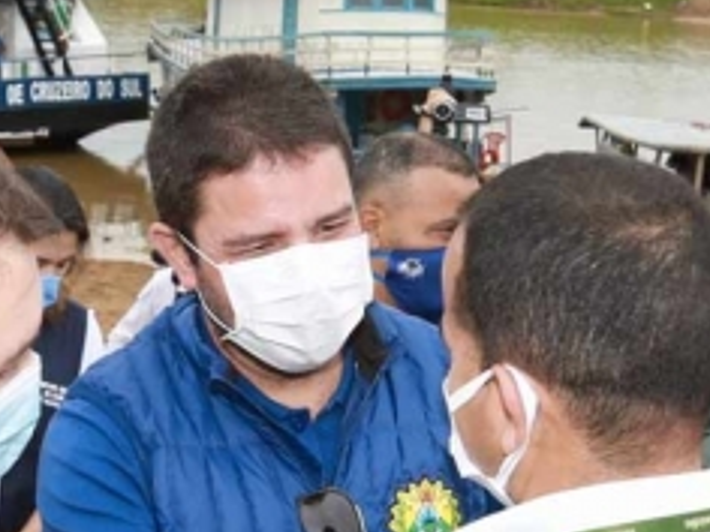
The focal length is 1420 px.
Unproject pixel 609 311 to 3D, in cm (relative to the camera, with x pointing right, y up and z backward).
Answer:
(28, -5, -157)

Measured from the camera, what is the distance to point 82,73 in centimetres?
2371

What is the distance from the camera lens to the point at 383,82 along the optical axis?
21043 millimetres

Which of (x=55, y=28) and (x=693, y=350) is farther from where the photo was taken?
(x=55, y=28)

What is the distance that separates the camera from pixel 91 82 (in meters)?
21.6

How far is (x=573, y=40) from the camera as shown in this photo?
44714 millimetres

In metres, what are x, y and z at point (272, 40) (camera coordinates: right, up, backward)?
(-1.34, 3.63, -22.75)

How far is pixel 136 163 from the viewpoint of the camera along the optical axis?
2318 centimetres

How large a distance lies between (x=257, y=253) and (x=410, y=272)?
1.47 m

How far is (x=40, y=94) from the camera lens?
69.3 ft

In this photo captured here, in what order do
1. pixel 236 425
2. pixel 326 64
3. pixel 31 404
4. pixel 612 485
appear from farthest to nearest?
pixel 326 64 > pixel 236 425 > pixel 31 404 > pixel 612 485

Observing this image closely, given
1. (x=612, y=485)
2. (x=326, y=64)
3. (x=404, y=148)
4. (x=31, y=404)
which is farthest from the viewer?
(x=326, y=64)

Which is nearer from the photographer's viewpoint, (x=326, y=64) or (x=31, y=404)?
(x=31, y=404)

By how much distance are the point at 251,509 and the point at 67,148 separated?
2193 centimetres

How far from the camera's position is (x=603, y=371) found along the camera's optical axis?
1574 mm

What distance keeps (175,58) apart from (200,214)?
21.7 meters

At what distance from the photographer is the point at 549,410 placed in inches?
63.1

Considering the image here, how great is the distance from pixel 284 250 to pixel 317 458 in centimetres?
42

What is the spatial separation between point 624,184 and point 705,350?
206 mm

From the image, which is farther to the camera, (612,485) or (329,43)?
(329,43)

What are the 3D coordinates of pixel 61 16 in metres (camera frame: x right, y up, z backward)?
(-4.90, 4.17, -23.37)

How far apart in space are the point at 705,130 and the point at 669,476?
59.9ft

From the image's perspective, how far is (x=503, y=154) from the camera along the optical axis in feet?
70.1
